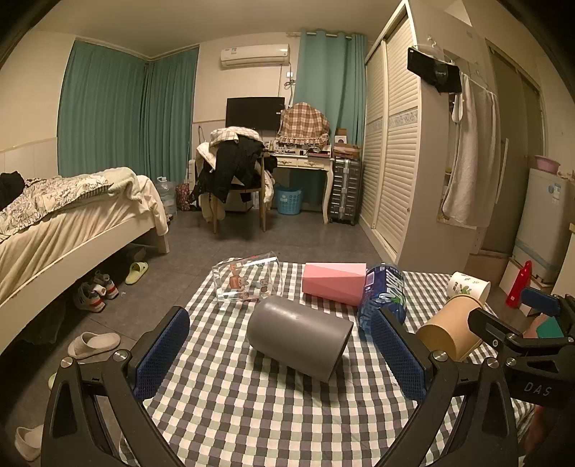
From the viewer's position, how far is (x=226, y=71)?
2218mm

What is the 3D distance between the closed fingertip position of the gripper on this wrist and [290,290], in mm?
241

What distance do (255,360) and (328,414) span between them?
0.342ft

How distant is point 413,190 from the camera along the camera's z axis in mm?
1087

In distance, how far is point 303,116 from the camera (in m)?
2.271

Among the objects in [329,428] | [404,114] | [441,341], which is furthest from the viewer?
[404,114]

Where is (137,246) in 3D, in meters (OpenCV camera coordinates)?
(-1.110, 0.007, 1.474)

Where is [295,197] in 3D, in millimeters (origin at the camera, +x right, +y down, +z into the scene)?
(184, -557, 2525)

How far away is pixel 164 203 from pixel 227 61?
2011 mm

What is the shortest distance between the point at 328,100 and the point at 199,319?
278.3 centimetres

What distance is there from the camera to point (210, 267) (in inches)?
56.38

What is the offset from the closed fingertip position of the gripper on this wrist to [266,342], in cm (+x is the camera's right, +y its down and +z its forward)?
(-1.3, 6.4, 8.1)

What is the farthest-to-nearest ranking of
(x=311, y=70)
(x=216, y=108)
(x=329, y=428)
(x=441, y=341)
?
1. (x=216, y=108)
2. (x=311, y=70)
3. (x=441, y=341)
4. (x=329, y=428)

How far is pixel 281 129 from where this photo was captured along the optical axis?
7.593 feet

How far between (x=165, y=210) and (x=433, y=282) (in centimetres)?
266.4

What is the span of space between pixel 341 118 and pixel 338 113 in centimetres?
6.3

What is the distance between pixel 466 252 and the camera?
116.3 centimetres

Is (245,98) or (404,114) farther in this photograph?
(245,98)

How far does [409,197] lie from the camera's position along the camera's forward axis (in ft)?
3.855

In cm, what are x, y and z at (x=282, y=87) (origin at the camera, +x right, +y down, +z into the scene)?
(4.2, -196.6, 223.8)

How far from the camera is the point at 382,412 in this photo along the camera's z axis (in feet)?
0.524

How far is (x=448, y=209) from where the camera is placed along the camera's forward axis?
1057mm

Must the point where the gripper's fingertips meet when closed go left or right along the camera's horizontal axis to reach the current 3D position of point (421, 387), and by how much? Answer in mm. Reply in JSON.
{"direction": "right", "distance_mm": 51}

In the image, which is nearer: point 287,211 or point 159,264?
point 159,264

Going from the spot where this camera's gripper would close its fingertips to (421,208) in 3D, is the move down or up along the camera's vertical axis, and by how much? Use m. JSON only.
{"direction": "up", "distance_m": 0.256}

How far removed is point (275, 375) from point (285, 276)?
0.699 feet
